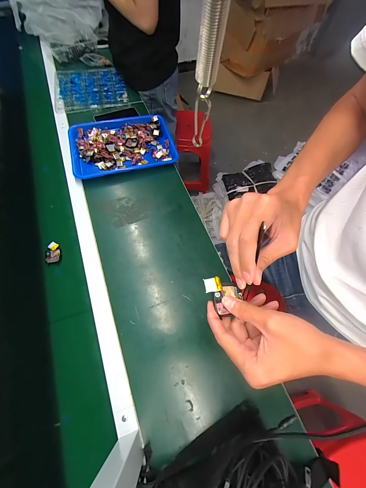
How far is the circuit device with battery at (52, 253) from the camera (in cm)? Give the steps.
Edges: (53, 241), (53, 264)
Physical span ≈ 5.9 cm
Span in pixels = 264 − 241 = 23 px
Focal length ≈ 210 px
Distance = focal length × physical span ÷ span in pixels = 210 × 5.9 ÷ 23 = 53.9 cm
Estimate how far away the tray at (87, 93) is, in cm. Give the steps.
Edges: (55, 93), (127, 88)
Physical span ≈ 30.2 cm
Span in pixels = √((127 − 55)² + (93 − 88)²) = 72 px
Distance = focal length × physical span ÷ span in pixels = 210 × 30.2 ÷ 72 = 88.1 cm
